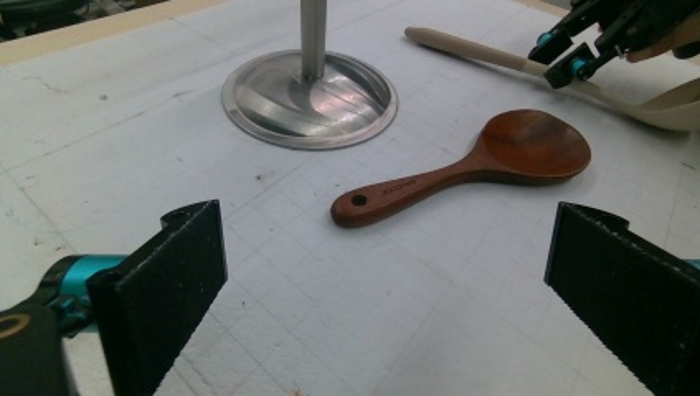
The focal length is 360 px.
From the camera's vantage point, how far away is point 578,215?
0.282ft

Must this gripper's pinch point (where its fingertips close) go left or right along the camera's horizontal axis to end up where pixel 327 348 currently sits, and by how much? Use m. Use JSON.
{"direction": "left", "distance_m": 0.020}

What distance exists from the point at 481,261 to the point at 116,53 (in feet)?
1.161

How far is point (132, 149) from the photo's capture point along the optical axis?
0.246 meters

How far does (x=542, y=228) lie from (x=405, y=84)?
177 mm

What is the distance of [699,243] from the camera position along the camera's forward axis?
24.0cm

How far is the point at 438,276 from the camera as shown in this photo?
204mm

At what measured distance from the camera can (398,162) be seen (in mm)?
263

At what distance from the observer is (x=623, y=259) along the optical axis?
0.240 ft

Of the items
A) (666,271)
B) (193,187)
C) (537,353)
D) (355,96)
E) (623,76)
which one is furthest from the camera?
(623,76)

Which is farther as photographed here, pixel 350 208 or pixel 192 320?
pixel 350 208

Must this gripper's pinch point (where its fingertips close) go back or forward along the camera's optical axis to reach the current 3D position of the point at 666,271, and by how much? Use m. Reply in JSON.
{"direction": "back", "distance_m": 0.049}

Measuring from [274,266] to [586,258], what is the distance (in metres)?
0.152

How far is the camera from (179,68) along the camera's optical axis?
1.040 feet

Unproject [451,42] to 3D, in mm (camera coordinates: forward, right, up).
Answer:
(373, 106, 163)

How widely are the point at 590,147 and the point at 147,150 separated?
0.346m

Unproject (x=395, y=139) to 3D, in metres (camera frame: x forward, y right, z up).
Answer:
(0.280, 0.035, 0.046)

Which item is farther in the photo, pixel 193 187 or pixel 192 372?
pixel 193 187

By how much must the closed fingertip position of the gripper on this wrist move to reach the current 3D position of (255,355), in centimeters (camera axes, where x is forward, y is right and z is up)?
(5.3, -5.4, -6.6)

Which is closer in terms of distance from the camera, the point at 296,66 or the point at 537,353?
the point at 537,353

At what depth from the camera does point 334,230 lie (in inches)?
8.58

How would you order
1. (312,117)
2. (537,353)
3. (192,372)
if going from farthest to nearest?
(312,117)
(537,353)
(192,372)

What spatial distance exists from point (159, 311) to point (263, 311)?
0.120m

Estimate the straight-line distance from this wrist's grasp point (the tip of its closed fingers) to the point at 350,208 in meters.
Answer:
0.100

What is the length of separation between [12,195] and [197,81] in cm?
15.3

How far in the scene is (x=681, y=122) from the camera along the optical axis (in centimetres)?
30.2

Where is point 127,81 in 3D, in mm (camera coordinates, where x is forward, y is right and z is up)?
(298, -186, 97)
